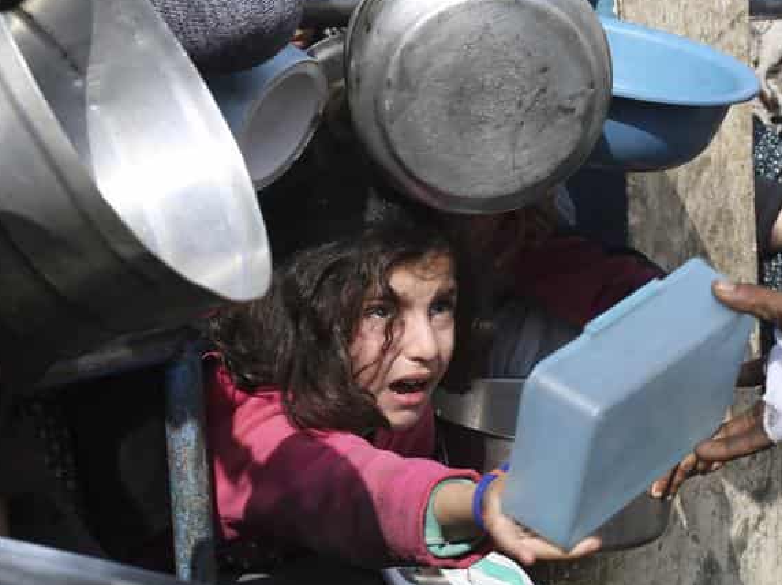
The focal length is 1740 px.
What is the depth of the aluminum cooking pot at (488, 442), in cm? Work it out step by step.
Endpoints: (436, 398), (666, 527)
Actual size ≈ 42.5 cm
Apparent size = sqrt((666 - 436)^2 + (527 - 398)^2) = 264 px
Distance = focal length * actual size / apparent size = 1740 * 42.5 / 264 = 280.1 cm
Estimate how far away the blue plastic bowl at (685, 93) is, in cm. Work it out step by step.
Endpoints: (611, 91), (758, 91)
Actual size ≈ 23.3 cm
Apparent size = 758 - 611 = 147 px
Distance = focal length * actual size / apparent size = 1740 * 23.3 / 147 = 275.8 cm
